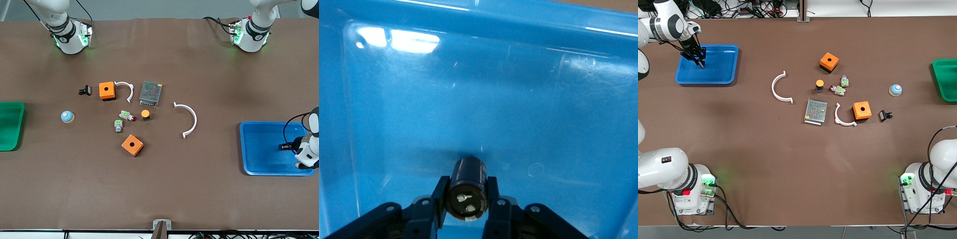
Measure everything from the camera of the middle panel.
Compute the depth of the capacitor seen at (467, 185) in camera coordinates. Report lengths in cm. about 12.4 centimetres
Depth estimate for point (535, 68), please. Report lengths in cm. about 15.3 centimetres
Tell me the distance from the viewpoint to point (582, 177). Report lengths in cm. about 19.0 centimetres
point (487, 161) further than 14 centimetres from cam yes
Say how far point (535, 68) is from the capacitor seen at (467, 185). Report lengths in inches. about 4.0 inches
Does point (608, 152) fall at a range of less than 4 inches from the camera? no
